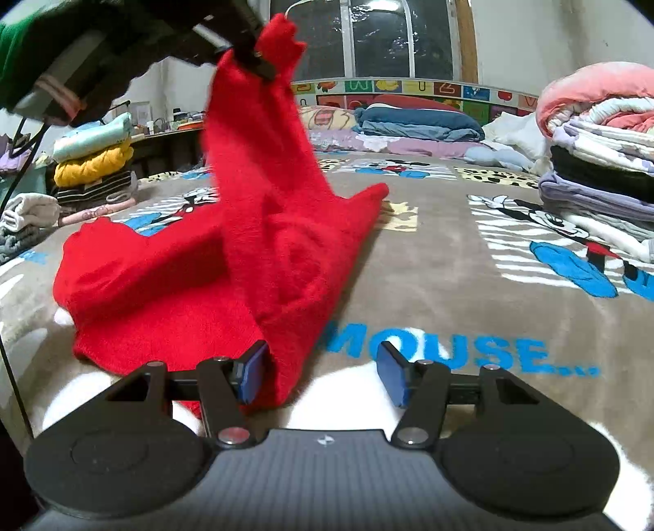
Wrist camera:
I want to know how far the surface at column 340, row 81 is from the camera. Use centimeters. 150 cm
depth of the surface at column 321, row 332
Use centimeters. 18 cm
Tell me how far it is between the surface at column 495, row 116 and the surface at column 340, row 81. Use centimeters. 90 cm
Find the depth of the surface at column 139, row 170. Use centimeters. 181 cm
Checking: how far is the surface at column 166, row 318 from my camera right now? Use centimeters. 19 cm
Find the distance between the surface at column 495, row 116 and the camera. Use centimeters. 132 cm
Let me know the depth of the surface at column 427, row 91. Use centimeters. 138 cm
